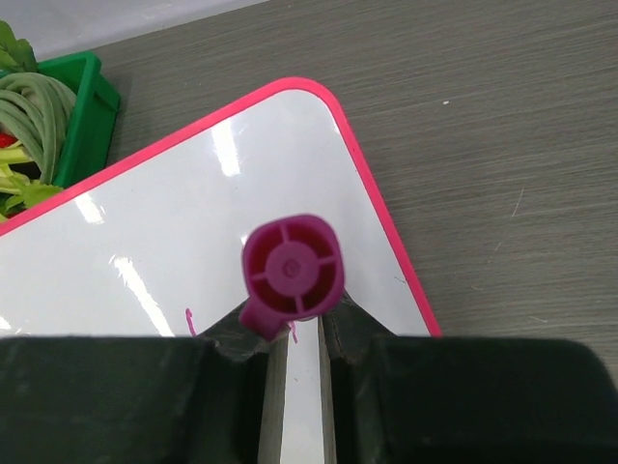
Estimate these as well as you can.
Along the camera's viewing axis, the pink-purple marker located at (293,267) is 2.8 in out.
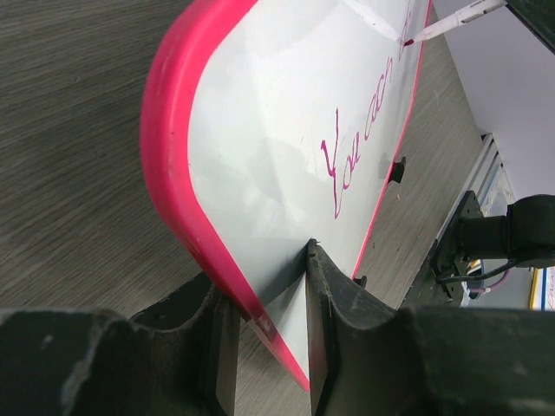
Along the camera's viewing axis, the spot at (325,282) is 3.9 in out.
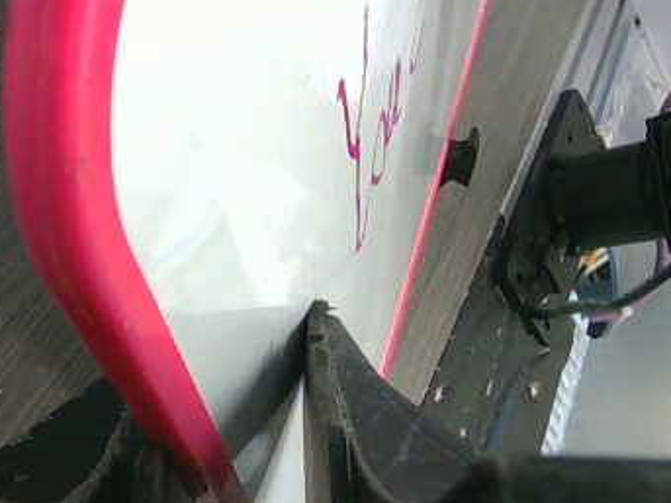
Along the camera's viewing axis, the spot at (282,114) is 4.2 in out.
